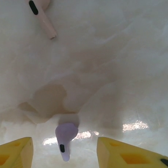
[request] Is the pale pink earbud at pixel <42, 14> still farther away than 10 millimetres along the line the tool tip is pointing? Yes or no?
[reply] Yes.
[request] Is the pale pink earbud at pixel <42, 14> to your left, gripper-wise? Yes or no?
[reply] Yes.
